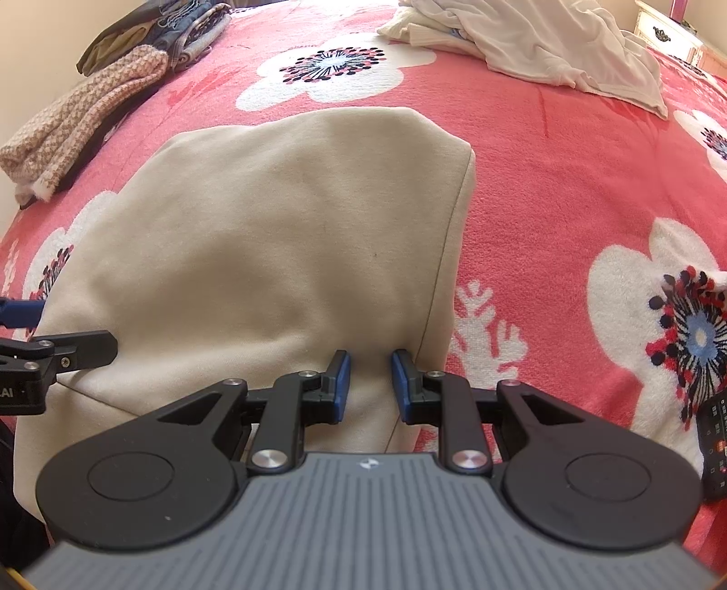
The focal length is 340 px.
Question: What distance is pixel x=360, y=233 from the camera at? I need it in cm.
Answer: It's about 13.9 cm away.

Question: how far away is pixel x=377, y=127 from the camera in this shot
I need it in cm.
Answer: About 15.2 cm from the camera.

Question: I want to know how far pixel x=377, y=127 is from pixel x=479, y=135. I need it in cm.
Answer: About 15.7 cm apart.

